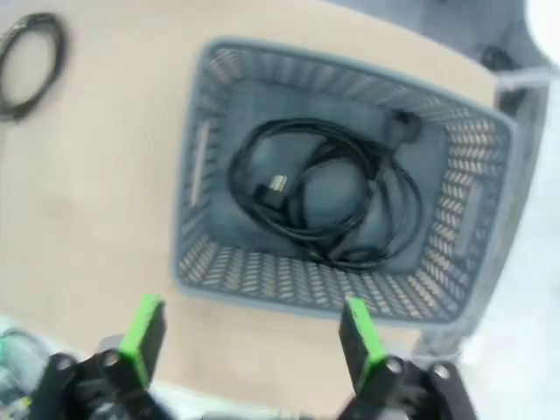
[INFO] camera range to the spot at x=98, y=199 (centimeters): 37
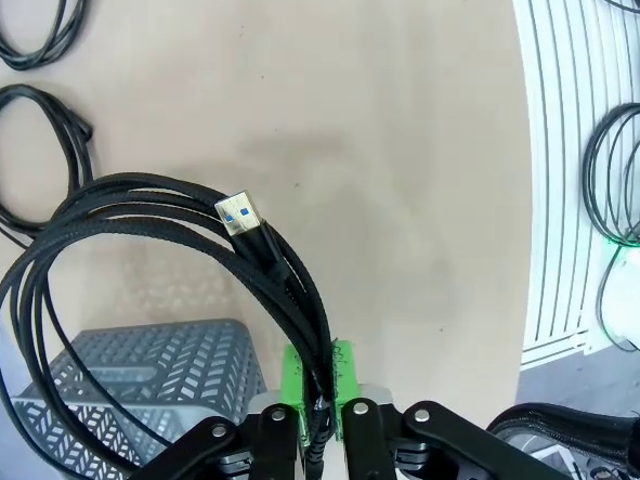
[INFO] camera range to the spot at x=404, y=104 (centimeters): 29
